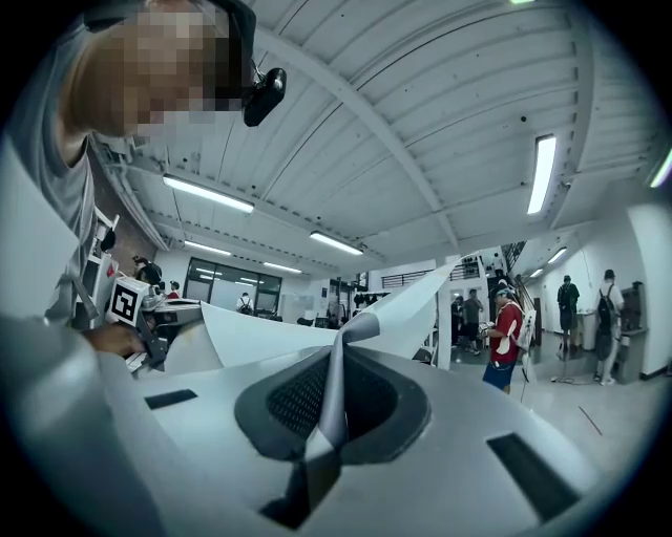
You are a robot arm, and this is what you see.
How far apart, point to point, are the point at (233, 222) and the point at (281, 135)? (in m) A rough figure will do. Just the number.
2.4
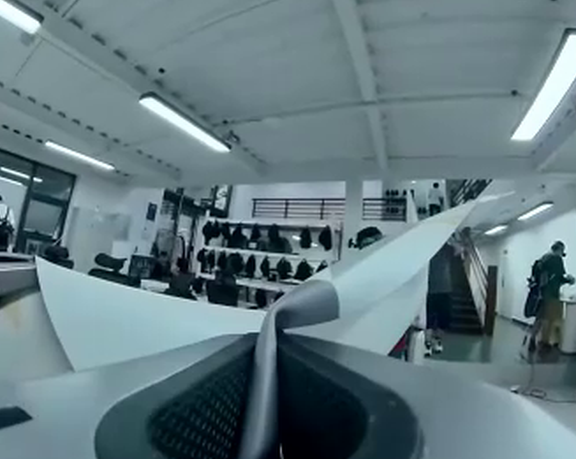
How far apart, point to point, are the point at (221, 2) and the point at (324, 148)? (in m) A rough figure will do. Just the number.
2.4
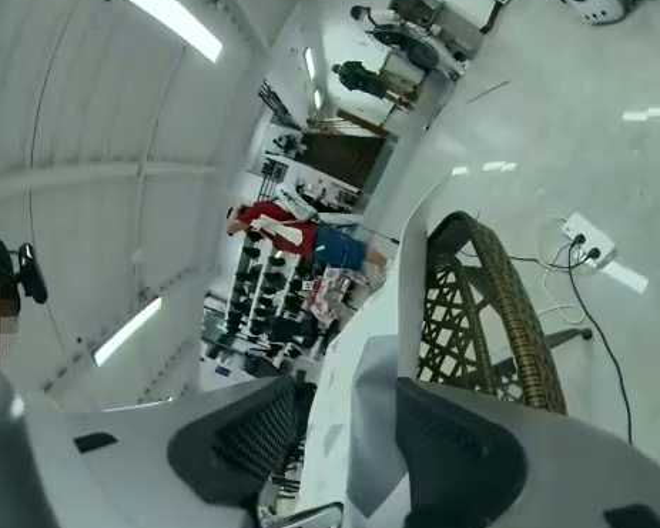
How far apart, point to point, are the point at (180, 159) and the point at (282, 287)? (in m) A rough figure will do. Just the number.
2.4
